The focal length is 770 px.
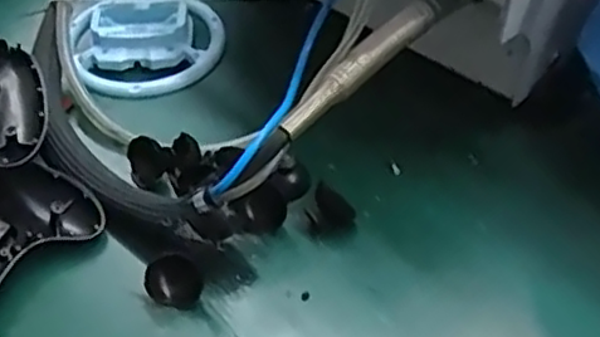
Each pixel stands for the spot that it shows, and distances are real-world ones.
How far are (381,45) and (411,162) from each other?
80 millimetres

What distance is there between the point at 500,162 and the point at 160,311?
20.1cm

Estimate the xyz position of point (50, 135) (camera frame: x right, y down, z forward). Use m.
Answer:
(-0.126, -0.017, 0.377)

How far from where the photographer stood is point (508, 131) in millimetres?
437

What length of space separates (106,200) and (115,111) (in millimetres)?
86

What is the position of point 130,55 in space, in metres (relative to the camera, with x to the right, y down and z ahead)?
(-0.105, -0.070, 0.470)

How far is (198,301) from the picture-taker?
0.346 m

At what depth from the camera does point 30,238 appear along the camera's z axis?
353 millimetres

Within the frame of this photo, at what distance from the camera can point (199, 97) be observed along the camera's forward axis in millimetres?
467

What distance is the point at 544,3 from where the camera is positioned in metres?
0.380

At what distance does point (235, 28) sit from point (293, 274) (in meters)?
0.213

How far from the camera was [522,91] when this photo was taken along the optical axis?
0.428 m

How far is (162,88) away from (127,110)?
25 mm

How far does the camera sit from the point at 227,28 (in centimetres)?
50.9

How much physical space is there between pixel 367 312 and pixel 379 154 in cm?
10.0

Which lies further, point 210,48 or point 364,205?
point 210,48

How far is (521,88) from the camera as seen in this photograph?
42.8cm

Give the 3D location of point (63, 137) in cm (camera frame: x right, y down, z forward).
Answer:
(-12.3, -1.6, 38.7)

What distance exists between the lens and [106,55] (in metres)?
0.471
